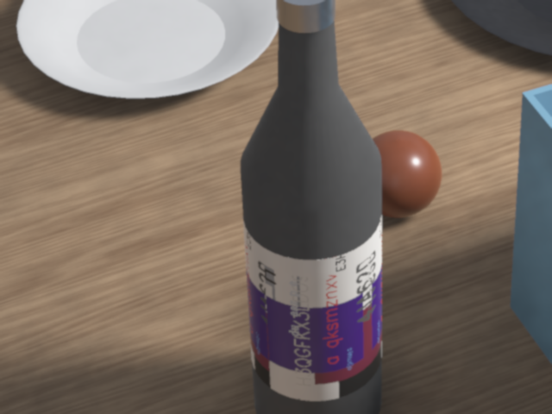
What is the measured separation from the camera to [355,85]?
4.780 feet

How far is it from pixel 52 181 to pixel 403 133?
242mm

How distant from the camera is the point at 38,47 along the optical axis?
1473 millimetres

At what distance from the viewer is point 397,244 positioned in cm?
133.3

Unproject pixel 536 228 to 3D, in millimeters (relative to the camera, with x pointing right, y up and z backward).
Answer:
(153, -12, -1210)

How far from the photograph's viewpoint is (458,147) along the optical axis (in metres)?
1.403

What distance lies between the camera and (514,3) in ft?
4.969

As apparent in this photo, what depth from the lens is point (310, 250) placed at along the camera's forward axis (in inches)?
43.33

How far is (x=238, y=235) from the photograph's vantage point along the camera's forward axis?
134.5cm

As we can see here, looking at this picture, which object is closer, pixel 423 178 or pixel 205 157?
pixel 423 178

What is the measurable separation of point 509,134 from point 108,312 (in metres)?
0.311

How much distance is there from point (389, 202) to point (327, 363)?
0.626 feet

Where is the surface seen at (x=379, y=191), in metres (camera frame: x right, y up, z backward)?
(0.055, 0.009, -1.108)

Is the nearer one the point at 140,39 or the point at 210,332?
the point at 210,332

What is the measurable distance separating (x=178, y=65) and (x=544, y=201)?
0.377 meters

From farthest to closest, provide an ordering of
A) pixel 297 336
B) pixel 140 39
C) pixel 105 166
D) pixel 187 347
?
pixel 140 39 → pixel 105 166 → pixel 187 347 → pixel 297 336

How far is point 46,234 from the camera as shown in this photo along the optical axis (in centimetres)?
135.2
